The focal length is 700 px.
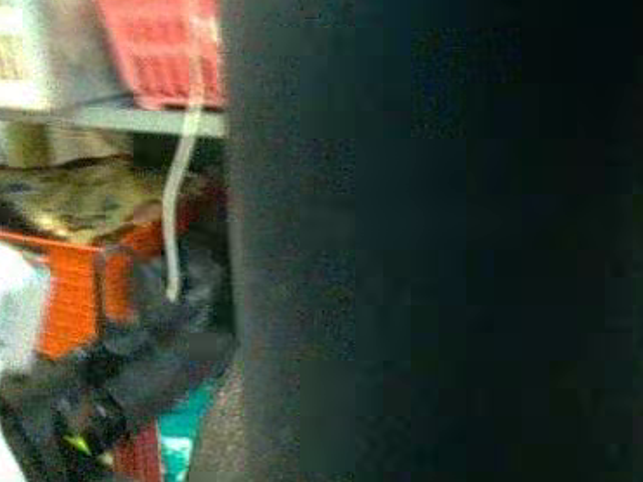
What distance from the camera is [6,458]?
0.845 feet

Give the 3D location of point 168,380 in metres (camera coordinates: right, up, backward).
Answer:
(-0.068, -0.062, -0.319)

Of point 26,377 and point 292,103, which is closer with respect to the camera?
point 292,103

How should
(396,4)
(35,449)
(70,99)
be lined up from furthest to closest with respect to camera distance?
1. (70,99)
2. (35,449)
3. (396,4)

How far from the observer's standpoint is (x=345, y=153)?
4.7 centimetres

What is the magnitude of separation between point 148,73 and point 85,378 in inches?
20.42

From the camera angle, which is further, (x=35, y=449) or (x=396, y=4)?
(x=35, y=449)

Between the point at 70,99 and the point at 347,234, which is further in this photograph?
the point at 70,99

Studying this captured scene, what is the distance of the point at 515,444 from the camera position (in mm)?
53

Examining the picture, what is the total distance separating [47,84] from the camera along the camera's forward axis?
73.8cm

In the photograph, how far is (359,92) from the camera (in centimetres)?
4.4

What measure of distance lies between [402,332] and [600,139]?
0.019 meters

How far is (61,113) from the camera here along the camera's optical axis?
2.472ft

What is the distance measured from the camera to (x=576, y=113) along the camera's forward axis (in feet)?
0.137

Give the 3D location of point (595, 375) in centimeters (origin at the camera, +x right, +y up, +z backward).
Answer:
(2.0, -1.0, -5.0)

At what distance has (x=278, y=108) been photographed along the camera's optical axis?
0.048 meters

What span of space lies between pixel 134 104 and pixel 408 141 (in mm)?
770

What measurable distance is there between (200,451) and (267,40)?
0.044 metres

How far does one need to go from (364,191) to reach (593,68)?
0.016 metres

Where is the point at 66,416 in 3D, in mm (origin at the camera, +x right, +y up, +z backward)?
(-101, -70, -288)

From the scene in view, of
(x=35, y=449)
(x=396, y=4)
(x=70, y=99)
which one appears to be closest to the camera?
(x=396, y=4)

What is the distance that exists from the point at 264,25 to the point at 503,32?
0.016 metres

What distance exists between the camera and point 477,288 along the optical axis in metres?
0.048
